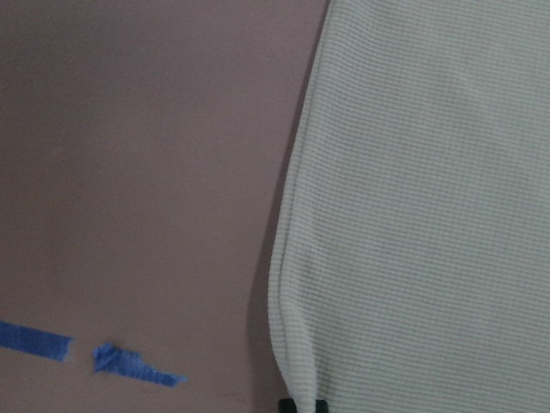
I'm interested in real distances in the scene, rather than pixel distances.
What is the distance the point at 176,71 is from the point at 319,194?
81 mm

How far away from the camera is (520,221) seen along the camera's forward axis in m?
0.166

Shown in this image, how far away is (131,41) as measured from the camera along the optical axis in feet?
0.565

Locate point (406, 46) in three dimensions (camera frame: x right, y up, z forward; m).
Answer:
(0.056, 0.070, 0.171)

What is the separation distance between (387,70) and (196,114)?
8.3cm

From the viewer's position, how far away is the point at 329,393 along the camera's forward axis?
0.163 metres

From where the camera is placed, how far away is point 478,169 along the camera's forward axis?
0.167 metres

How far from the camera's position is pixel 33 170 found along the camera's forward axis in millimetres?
169

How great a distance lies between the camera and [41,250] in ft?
0.545

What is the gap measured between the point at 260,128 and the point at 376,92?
52 mm

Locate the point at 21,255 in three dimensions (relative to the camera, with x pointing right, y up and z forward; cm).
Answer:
(-10.6, -1.9, 16.6)

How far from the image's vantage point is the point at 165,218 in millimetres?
167

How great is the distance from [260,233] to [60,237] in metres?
0.084

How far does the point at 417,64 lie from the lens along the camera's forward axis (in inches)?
6.70

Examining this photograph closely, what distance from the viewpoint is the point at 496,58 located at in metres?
0.171

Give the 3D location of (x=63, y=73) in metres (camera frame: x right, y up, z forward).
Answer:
(-0.091, 0.058, 0.171)

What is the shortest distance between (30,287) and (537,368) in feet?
0.694

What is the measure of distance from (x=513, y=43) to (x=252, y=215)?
0.442 ft
